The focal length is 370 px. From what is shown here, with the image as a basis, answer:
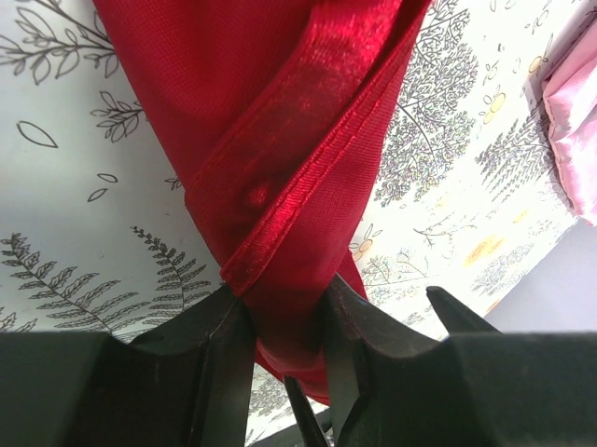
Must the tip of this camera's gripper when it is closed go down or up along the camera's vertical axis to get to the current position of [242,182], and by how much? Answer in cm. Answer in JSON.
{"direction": "up", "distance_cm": 2.9}

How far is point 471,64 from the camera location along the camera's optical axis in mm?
145

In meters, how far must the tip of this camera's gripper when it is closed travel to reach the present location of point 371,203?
0.05

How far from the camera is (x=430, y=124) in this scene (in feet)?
0.51

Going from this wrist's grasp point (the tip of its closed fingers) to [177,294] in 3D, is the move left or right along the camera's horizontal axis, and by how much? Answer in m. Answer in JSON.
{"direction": "left", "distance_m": 0.040}

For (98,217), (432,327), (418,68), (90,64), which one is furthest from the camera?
(432,327)

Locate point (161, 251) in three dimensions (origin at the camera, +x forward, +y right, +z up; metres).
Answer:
(0.116, -0.041, -0.008)

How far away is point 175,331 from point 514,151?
237mm

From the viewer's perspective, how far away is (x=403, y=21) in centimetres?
7.6

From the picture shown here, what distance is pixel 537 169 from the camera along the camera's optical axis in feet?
0.92

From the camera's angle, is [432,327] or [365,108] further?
[432,327]

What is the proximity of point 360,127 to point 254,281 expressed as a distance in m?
0.05

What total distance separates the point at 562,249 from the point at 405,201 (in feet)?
1.94

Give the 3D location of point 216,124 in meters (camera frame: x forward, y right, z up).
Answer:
(0.083, -0.017, 0.023)

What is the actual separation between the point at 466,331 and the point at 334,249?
0.295ft

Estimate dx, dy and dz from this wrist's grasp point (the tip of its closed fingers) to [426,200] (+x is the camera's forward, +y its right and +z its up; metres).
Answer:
(0.054, 0.077, 0.033)

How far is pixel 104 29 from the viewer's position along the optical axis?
71 mm

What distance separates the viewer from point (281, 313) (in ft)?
0.38

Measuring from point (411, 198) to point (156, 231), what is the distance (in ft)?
0.44

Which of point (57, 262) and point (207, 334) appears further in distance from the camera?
point (57, 262)

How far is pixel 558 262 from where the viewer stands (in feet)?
2.04

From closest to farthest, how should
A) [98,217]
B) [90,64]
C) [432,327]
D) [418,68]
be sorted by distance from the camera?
1. [90,64]
2. [98,217]
3. [418,68]
4. [432,327]

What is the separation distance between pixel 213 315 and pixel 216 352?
0.93 inches

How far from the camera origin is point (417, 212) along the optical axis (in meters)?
0.21

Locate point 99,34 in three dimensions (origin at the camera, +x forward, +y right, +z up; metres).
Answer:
(0.071, -0.038, 0.038)

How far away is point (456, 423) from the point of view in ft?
0.10
